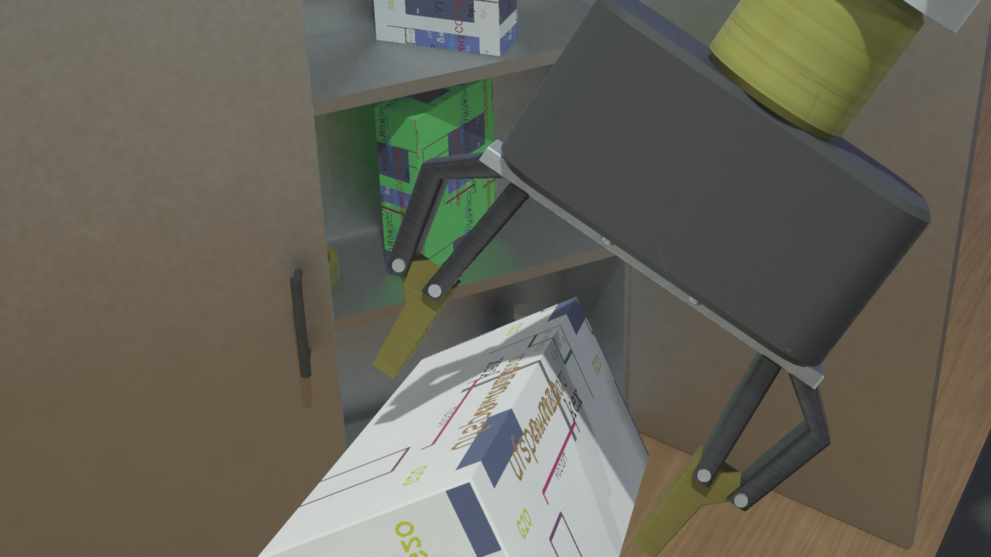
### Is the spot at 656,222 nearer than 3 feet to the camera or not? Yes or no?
Yes.

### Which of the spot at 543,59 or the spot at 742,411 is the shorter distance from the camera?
spot at 742,411

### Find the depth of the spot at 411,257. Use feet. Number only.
1.7

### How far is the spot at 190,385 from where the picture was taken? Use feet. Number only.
5.2

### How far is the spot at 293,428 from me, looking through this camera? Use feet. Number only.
5.3

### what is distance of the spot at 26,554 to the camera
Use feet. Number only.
5.5

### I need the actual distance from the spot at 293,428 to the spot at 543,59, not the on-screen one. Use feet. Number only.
1.6

